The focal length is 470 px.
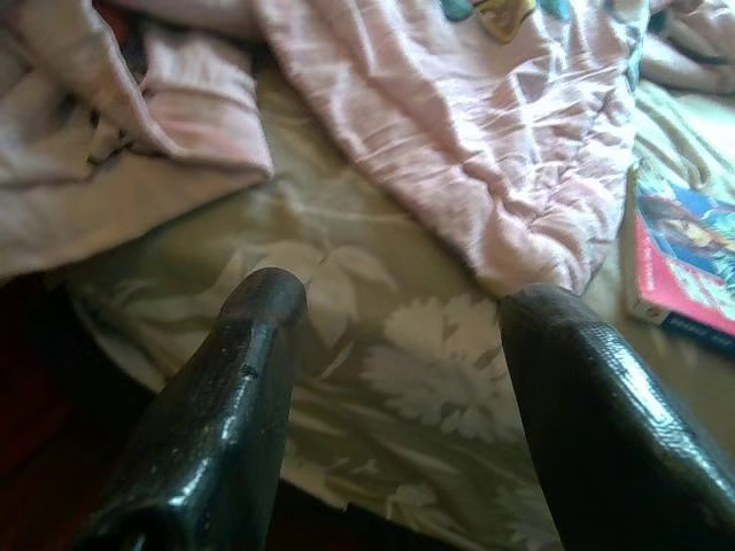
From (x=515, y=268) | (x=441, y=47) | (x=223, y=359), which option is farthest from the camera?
(x=441, y=47)

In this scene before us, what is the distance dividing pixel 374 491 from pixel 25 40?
15.16 inches

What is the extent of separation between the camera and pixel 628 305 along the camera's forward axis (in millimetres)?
266

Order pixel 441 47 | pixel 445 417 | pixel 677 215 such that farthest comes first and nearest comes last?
1. pixel 441 47
2. pixel 677 215
3. pixel 445 417

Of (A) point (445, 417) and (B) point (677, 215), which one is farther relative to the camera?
(B) point (677, 215)

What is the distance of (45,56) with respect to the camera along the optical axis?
25.8 centimetres

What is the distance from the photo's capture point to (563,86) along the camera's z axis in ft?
1.26

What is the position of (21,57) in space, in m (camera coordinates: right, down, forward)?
(-0.195, -0.124, 0.261)

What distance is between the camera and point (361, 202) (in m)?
0.28

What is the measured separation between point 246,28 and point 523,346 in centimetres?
31.8

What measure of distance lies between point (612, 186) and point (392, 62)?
180 mm

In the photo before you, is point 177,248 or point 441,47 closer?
point 177,248

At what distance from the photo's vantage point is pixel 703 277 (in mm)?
284

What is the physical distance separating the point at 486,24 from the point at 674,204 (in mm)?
231

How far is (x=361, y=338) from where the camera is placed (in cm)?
27.3

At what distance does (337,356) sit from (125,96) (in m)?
0.19

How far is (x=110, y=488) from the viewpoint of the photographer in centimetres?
5.7

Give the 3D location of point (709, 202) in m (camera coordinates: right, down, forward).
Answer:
(0.260, -0.056, 0.346)

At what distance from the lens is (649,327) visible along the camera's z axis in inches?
10.34

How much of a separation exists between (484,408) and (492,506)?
0.11 m

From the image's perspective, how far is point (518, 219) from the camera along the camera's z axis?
10.81 inches

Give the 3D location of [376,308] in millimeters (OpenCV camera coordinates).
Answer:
(5, 19, 269)

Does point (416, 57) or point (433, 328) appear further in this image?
point (416, 57)
